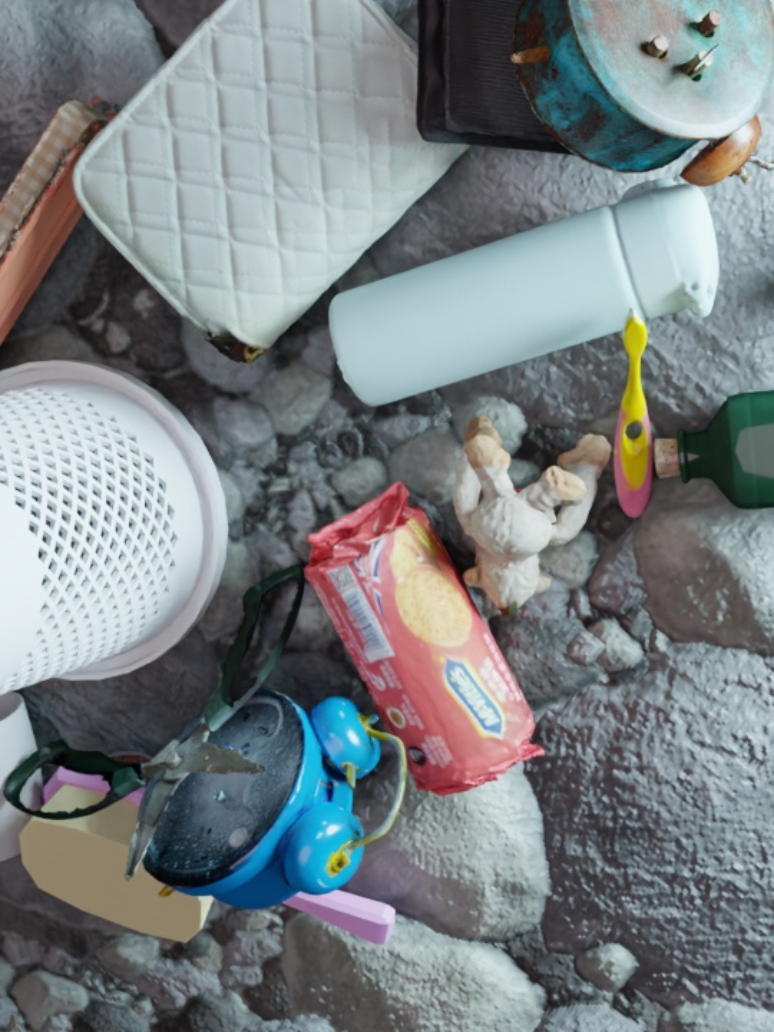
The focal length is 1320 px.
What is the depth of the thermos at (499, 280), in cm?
70.2
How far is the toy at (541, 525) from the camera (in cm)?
73.0
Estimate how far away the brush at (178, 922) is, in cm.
78.8
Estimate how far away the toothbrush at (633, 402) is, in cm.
70.2
